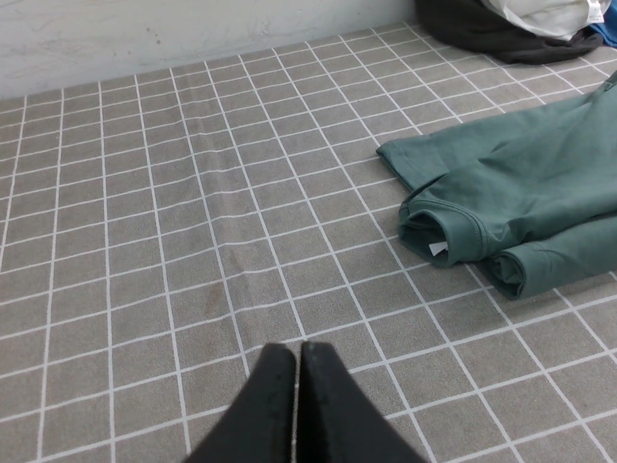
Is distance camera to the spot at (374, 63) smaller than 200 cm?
Yes

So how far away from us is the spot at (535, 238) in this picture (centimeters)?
About 44.0 cm

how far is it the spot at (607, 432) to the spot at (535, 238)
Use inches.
About 5.6 in

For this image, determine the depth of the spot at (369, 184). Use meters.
About 0.563 m

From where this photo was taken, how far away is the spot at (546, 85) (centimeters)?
About 67.8 cm

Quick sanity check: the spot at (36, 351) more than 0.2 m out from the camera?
Yes

